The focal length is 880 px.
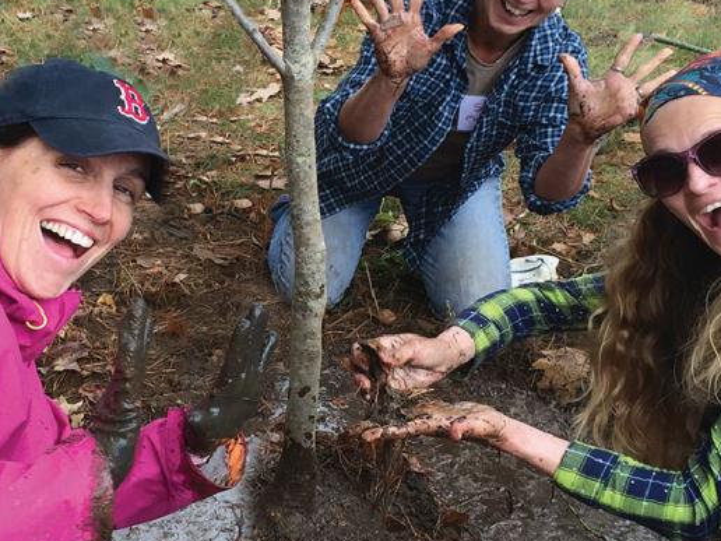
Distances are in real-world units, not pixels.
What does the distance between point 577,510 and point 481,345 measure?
2.09ft

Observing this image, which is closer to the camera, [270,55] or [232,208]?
[270,55]

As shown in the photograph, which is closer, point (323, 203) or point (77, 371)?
point (77, 371)

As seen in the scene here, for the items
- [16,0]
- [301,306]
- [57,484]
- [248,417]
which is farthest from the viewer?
[16,0]

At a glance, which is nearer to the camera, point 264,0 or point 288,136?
point 288,136

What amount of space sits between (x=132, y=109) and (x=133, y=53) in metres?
4.12

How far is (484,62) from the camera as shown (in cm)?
324

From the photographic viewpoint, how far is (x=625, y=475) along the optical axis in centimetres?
205

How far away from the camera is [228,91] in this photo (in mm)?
5280

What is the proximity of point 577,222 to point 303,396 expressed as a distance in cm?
223

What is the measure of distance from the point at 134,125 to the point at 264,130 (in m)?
3.14

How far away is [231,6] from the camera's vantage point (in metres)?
1.96

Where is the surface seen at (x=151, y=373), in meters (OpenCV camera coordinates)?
(-0.71, 0.35, 2.98)

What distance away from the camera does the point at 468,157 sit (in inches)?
133

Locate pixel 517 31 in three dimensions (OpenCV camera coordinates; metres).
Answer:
(0.55, -0.83, 3.07)

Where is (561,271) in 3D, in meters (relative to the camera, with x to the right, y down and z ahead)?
(0.87, 0.01, 3.81)

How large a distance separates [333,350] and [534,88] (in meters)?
1.21

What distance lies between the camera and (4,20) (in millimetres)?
5834

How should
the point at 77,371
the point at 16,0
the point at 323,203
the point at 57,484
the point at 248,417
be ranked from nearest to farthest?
the point at 57,484
the point at 248,417
the point at 77,371
the point at 323,203
the point at 16,0

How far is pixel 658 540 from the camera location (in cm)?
262

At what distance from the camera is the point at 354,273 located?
3.63 metres

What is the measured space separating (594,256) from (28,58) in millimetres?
3620

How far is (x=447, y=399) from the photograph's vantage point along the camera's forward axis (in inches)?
120
